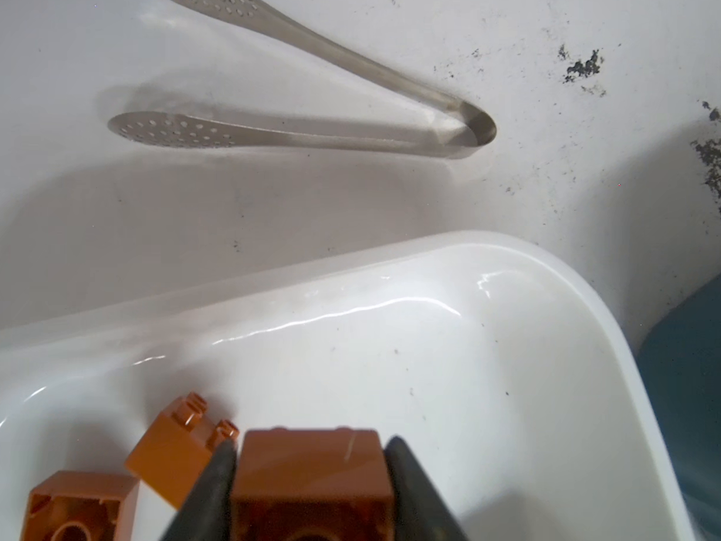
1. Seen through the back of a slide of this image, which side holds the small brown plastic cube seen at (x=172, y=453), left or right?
Right.
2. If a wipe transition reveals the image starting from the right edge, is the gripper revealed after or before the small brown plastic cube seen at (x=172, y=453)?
Before.
